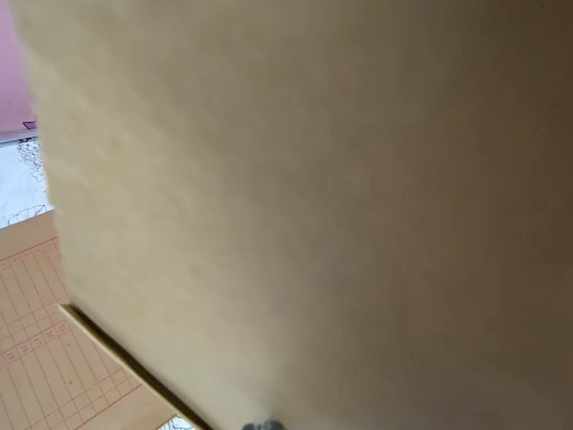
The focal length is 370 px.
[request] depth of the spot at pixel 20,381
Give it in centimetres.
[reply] 26.6 centimetres
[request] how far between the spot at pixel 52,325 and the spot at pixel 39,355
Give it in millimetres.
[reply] 25 millimetres
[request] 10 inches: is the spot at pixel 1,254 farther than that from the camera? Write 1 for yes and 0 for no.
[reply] 1
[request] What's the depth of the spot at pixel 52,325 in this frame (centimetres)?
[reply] 29.8 centimetres
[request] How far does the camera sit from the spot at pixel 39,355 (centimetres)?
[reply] 28.1 centimetres
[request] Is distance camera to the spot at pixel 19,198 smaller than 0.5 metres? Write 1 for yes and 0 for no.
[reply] 1
